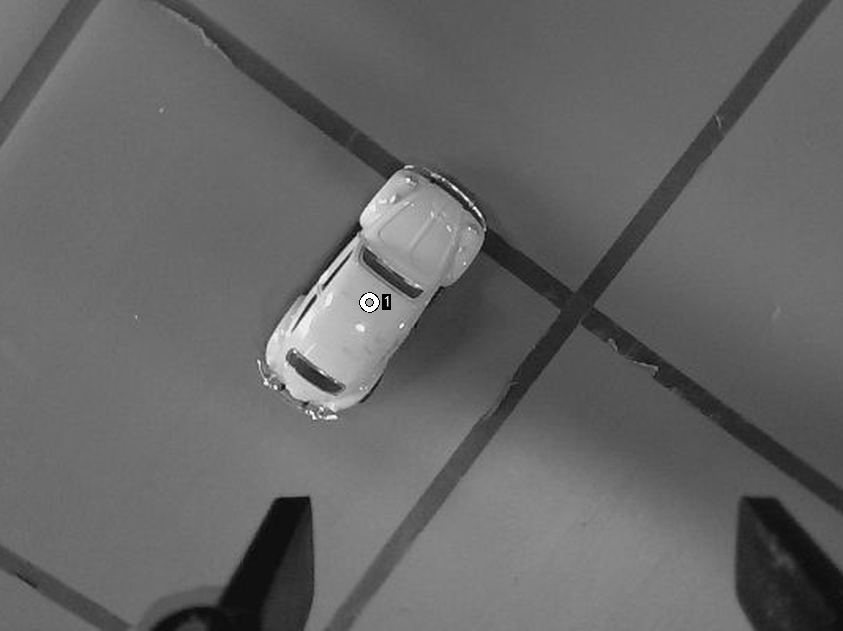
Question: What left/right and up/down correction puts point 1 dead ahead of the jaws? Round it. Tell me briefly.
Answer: Move 5 cm to the left and 3 cm up.

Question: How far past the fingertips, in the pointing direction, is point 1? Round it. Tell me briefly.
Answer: 12 cm more.

